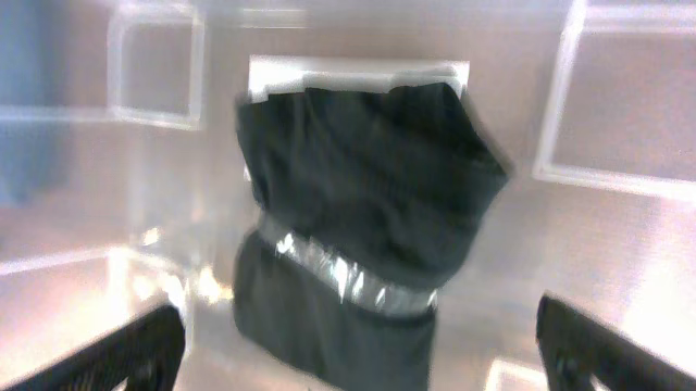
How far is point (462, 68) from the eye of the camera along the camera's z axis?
0.579ft

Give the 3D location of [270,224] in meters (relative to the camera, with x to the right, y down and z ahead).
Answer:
(-0.038, 0.015, 0.179)

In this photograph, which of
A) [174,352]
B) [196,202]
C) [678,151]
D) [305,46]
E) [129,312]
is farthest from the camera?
[129,312]

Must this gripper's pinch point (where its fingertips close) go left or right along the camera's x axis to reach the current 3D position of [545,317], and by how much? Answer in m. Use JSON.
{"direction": "right", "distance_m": 0.051}

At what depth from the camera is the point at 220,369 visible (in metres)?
0.256

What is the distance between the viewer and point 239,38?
0.721 ft

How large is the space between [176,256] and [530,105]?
24.7cm

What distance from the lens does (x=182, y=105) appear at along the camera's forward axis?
24.1 cm

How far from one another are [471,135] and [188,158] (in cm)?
18.6

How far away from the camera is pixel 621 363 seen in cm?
6.4

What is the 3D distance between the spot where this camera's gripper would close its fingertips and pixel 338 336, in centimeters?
8.1

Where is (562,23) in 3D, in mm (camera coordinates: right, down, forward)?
(99, -78, 159)

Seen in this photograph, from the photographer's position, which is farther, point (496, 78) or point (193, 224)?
point (193, 224)

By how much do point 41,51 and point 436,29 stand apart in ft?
1.006

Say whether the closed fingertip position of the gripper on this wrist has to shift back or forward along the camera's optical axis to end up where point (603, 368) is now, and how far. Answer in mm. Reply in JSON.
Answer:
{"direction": "back", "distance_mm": 27}

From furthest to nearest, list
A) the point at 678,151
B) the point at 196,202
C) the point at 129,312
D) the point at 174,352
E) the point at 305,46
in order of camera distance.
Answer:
the point at 129,312 → the point at 196,202 → the point at 305,46 → the point at 678,151 → the point at 174,352

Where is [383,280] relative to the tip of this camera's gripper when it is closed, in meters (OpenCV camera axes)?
(0.018, 0.004, 0.064)

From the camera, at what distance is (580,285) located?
0.559 feet

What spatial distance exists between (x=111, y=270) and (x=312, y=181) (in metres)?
0.223

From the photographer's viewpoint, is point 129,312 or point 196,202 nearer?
point 196,202

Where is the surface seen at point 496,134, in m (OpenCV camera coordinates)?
(0.075, -0.030, 0.175)

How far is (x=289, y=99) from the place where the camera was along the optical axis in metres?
0.170

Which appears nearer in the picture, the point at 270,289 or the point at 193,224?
the point at 270,289

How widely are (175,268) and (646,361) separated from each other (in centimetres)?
26.8

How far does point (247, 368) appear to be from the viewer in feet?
0.811

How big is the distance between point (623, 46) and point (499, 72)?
1.99 inches

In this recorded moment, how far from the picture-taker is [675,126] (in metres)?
0.151
